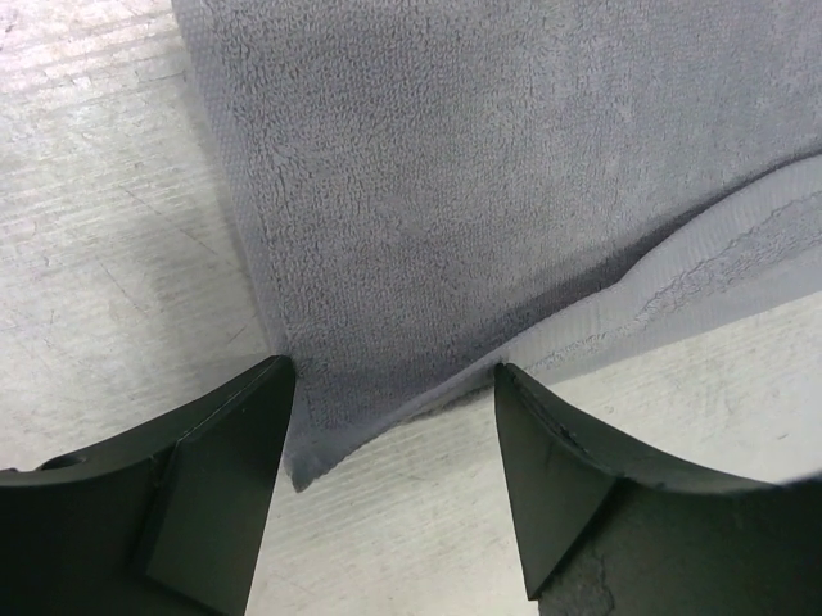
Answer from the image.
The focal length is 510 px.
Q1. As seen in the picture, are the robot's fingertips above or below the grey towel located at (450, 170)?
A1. Below.

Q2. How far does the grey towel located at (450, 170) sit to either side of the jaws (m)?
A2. 0.016 m right.

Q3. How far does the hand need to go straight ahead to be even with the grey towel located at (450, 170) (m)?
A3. 0.042 m.

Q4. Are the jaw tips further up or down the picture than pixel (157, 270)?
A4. Down.

